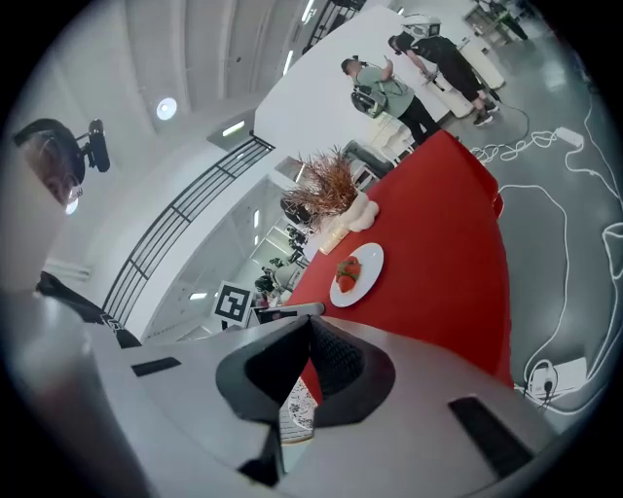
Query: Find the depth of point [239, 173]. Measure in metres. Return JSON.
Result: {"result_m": 3.28}
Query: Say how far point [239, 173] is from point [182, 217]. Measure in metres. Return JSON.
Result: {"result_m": 1.72}
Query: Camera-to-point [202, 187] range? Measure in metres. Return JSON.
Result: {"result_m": 2.86}
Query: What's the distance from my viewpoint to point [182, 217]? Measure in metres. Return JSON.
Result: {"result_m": 2.53}
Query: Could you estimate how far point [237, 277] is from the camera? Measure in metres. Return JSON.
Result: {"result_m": 4.80}
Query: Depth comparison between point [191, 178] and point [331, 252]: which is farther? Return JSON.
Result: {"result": "point [191, 178]"}
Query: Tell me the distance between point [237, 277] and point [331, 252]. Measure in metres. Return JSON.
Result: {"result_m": 5.16}
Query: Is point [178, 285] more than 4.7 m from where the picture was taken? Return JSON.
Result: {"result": false}
